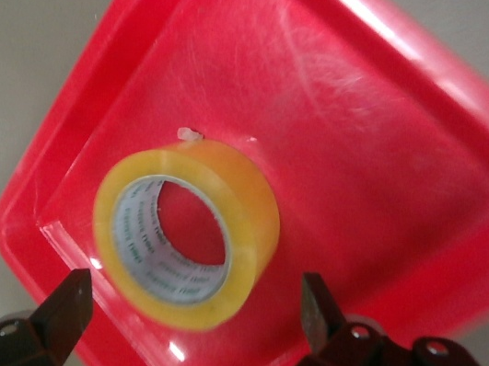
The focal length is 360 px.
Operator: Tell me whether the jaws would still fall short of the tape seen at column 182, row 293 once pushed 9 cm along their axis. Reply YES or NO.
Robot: NO
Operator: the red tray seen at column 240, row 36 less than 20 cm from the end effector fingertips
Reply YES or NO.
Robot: YES
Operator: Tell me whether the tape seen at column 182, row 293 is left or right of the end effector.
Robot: Left
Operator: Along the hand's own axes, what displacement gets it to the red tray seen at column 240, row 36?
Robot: 2.2 cm right, 12.3 cm up and 7.0 cm forward
